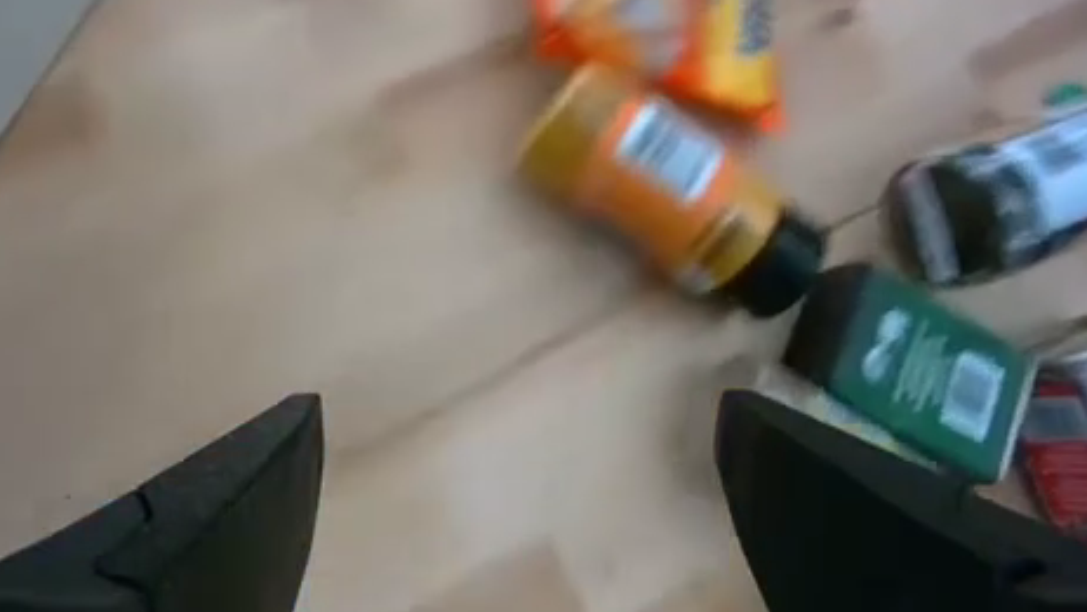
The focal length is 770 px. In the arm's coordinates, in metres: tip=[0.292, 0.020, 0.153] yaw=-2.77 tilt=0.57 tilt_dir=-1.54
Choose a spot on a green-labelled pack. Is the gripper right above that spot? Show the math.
Green-labelled pack: pixel (921, 368)
Spot straight below the gripper: (384, 427)
Gap right in the picture ~ 0.203 m
Gap up in the picture ~ 0.022 m
Picture right, in the arm's axes = (cos(yaw), sin(yaw)) = (cos(-2.77), sin(-2.77)) = (-0.932, -0.363)
Picture up, in the arm's axes = (-sin(yaw), cos(yaw)) = (0.363, -0.932)
Move = gap right * picture right + gap up * picture up = 0.203 * (-0.932, -0.363) + 0.022 * (0.363, -0.932) = (-0.181, -0.094) m
Goal = tip + move = (0.292, 0.020) + (-0.181, -0.094) = (0.111, -0.074) m
Distance to move = sqrt((-0.181)**2 + (-0.094)**2) = 0.204 m
Lined up (within 0.02 m)? 0.204 >= 0.02, so no
